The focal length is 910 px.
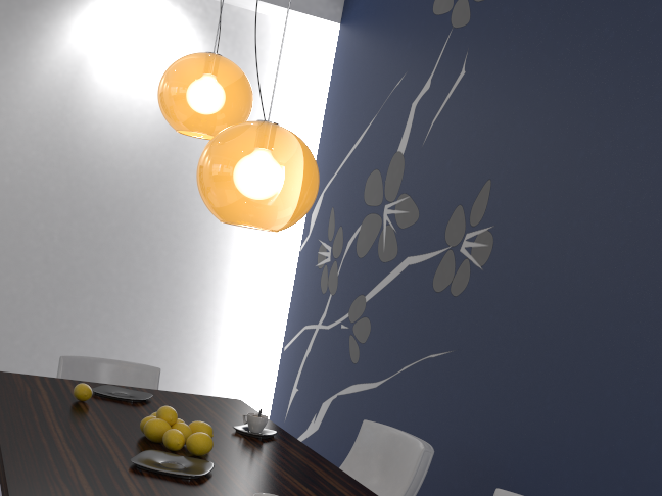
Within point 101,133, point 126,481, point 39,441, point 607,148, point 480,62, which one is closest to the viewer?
point 126,481

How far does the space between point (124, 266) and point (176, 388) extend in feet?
3.16

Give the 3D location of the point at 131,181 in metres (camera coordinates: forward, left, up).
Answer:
(6.33, 1.40, 0.47)

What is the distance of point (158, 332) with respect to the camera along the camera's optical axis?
6449mm

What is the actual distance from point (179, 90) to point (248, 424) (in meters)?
1.26

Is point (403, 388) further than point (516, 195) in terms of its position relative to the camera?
Yes

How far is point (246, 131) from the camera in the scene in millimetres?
2525

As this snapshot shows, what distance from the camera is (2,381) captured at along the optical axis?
354 centimetres

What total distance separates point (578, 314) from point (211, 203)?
5.62ft

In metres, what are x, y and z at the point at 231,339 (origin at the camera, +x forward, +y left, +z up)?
(6.66, 0.74, -0.68)

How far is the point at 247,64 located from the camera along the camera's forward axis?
21.7 feet

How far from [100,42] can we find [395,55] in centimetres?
209

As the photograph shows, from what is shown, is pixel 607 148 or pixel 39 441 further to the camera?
pixel 607 148

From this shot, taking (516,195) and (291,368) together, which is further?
(291,368)

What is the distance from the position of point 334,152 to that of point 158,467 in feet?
12.8

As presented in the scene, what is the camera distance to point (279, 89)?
264 inches

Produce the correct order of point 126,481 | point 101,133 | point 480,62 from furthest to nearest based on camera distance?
1. point 101,133
2. point 480,62
3. point 126,481

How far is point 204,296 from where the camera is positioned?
657 centimetres

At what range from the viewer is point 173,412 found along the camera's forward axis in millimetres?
3001

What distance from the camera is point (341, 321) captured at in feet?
18.5

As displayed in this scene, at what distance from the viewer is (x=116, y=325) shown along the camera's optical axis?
249 inches

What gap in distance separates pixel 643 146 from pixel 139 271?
3.92 metres

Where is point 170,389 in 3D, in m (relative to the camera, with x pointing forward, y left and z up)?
(6.50, 1.16, -1.02)
